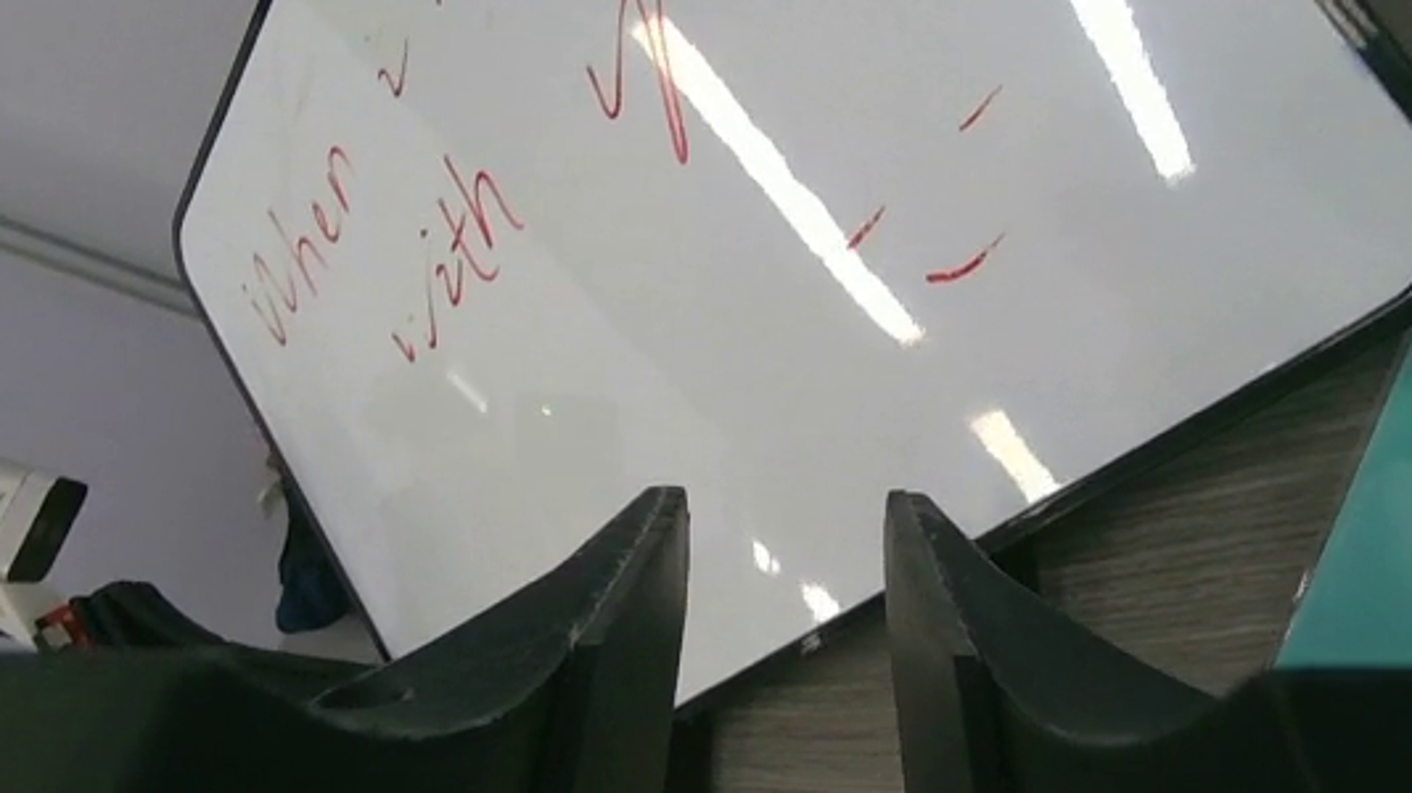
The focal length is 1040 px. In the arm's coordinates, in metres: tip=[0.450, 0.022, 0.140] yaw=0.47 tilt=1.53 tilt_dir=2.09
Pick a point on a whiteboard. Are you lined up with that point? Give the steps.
Whiteboard: at (791, 138)
Where the gripper would land if lowered vertically: (1238, 709)
Offset right in the image ≈ -0.028 m
Offset up in the image ≈ 0.125 m
Image right, in the arm's axes = (cos(yaw), sin(yaw)) = (cos(0.47), sin(0.47)) = (0.892, 0.453)
Image up, in the arm's axes = (-sin(yaw), cos(yaw)) = (-0.453, 0.892)
Move = offset right * image right + offset up * image up = -0.028 * (0.892, 0.453) + 0.125 * (-0.453, 0.892) = (-0.082, 0.099) m
New position = tip + move = (0.450, 0.022) + (-0.082, 0.099) = (0.368, 0.121) m
Length of the move = sqrt((-0.082)^2 + 0.099^2) = 0.129 m
Lined up (within 0.02 m)? 0.129 >= 0.02, so no
